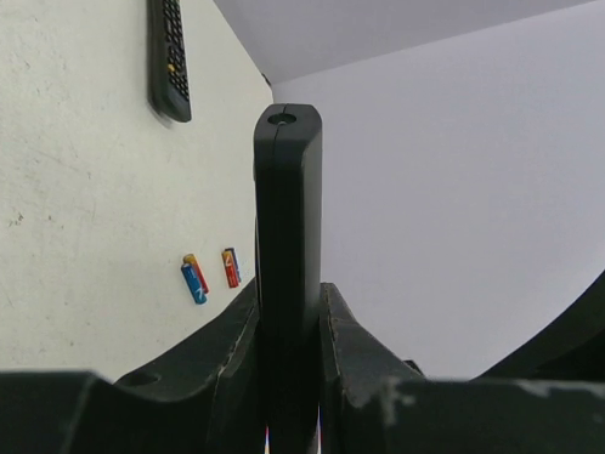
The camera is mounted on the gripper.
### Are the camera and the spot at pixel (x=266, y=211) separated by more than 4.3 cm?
Yes.

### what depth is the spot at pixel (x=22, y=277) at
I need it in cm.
About 27.0 cm from the camera.

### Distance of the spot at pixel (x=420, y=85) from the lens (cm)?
The camera is 92.4 cm from the spot at pixel (x=420, y=85).

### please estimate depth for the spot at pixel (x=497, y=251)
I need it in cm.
82.2 cm or so.

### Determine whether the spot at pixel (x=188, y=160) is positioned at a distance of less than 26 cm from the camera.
No.

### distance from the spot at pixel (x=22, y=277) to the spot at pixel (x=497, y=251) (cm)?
It's about 74.3 cm.

